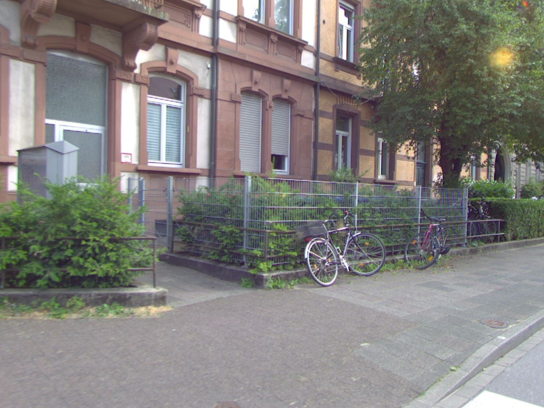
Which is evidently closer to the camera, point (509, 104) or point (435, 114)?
point (509, 104)

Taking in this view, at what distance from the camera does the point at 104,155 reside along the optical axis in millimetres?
9389

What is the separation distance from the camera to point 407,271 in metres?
7.95

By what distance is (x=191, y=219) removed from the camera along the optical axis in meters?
7.75

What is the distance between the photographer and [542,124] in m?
11.5

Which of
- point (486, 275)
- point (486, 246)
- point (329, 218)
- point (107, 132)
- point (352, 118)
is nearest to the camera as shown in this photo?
point (329, 218)

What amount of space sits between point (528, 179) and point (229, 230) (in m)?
28.7

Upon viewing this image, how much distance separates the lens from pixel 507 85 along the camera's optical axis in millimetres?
9956

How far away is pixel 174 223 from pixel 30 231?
3196 mm

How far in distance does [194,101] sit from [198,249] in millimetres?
4170

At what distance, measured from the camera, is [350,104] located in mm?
15179

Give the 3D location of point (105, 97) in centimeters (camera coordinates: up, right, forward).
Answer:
(212, -348, 936)

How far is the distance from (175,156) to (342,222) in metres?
4.98

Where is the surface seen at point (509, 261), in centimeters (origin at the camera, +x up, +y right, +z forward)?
(-112, 482, 937)

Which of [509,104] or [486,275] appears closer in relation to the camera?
[486,275]

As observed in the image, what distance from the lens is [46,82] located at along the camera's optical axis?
8.47m

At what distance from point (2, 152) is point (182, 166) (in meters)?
3.71

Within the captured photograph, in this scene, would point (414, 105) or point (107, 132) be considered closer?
point (107, 132)

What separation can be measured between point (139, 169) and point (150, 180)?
33 cm

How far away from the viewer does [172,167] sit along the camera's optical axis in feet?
33.5

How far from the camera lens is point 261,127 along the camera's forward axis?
40.5ft

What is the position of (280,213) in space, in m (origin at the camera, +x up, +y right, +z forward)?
(-0.14, 0.13, 6.99)

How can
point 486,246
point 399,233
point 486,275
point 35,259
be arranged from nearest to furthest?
point 35,259 → point 486,275 → point 399,233 → point 486,246
